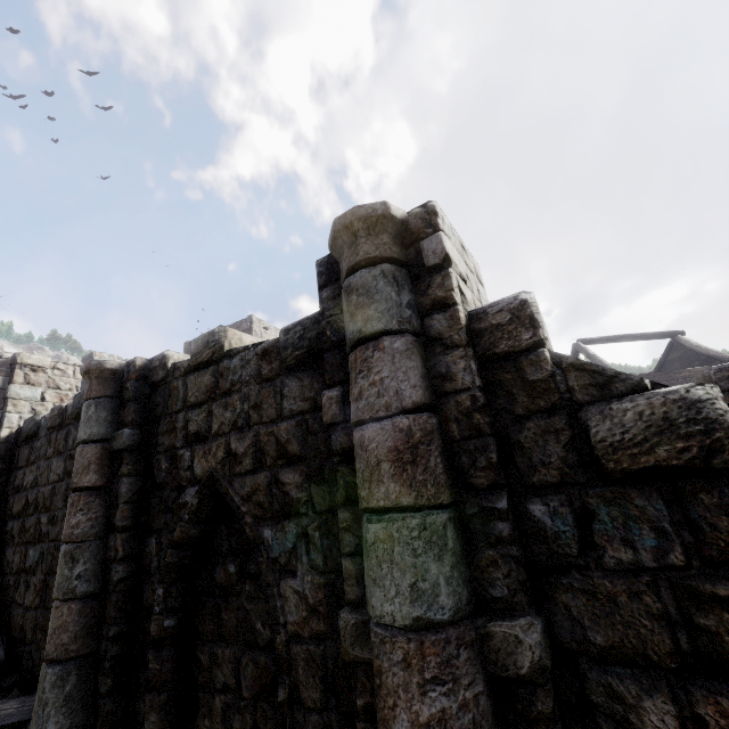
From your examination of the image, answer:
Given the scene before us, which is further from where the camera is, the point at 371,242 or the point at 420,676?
the point at 371,242

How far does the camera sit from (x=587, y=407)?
2.32 m

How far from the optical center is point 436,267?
2.86m

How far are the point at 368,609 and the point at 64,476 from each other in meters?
6.41

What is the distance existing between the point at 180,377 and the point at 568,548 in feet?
15.5

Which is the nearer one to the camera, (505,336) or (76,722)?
(505,336)

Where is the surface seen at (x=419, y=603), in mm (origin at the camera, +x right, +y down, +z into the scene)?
(318, 1372, 2096)

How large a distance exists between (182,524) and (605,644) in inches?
161

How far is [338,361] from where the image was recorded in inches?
126

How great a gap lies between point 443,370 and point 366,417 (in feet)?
2.17

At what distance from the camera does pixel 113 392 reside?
17.1 feet

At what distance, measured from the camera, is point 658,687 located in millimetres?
1900

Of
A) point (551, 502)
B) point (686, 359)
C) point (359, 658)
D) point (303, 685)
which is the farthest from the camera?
point (686, 359)

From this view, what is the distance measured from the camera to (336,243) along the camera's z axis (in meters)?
3.17

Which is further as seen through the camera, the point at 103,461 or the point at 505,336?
the point at 103,461

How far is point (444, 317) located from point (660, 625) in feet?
7.09

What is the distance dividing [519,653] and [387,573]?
809 millimetres

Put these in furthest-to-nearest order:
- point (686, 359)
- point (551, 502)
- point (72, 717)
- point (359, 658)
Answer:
point (686, 359) > point (72, 717) > point (359, 658) > point (551, 502)

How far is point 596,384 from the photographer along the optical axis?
2350mm

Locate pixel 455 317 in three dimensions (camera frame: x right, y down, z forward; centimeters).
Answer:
(67, -35, 271)

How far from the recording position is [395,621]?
2.11m

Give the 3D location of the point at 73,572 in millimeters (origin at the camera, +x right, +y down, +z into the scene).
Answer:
(-3509, 2506, 4395)

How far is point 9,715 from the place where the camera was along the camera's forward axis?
4.28 m
